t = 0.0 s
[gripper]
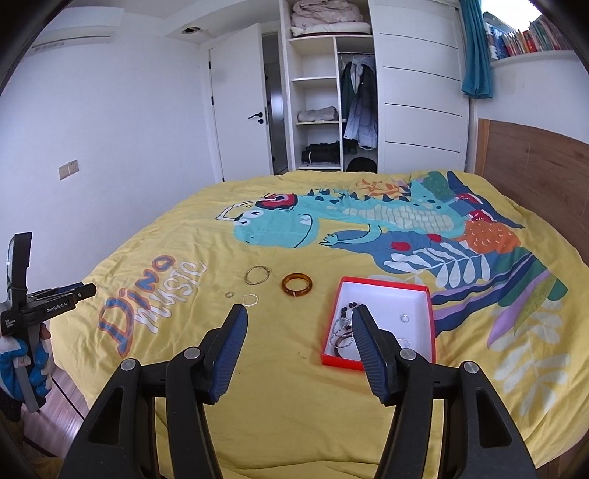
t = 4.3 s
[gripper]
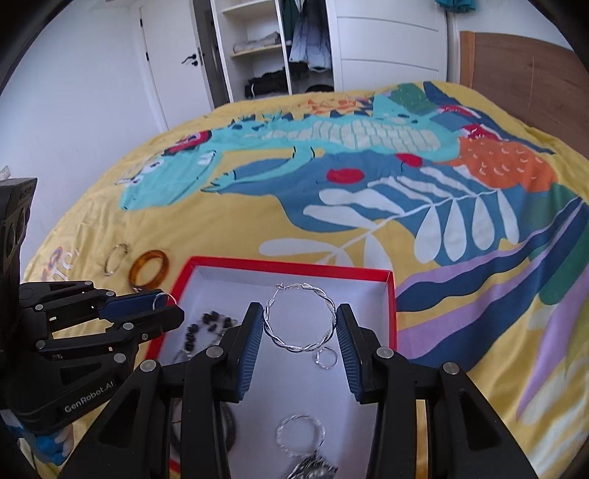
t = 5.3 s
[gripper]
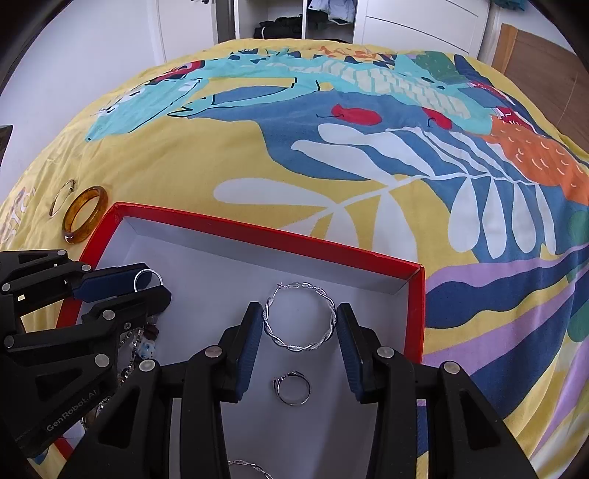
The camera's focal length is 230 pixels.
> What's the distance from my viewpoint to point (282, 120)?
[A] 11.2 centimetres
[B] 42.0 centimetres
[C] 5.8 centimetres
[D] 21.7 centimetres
D
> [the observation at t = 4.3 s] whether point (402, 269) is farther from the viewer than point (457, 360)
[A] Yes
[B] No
A
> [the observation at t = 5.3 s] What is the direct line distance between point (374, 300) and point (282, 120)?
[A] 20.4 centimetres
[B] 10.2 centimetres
A
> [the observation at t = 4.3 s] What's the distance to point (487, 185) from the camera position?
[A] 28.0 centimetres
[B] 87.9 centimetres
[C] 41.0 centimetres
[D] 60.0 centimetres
A
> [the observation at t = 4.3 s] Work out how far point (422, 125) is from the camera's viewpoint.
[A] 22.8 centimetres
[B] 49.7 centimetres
B
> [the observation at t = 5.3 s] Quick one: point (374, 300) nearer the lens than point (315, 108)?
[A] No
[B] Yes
B
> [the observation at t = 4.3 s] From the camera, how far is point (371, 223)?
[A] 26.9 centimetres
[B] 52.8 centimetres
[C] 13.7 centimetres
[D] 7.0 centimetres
A
